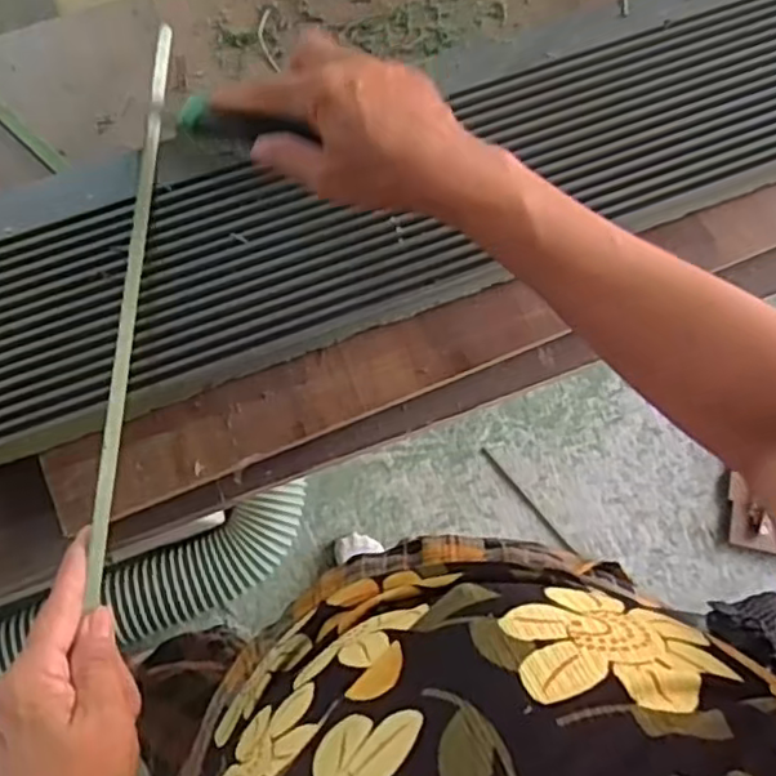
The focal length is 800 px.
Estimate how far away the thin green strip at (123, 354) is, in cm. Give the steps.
Edges: (166, 25), (90, 611)
True size ≈ 32.6 cm
Size in pixels = √((166 - 90)² + (611 - 25)²) = 591 px
Depth = focal length · true size / size in pixels = 800 · 32.6 / 591 = 44.1 cm
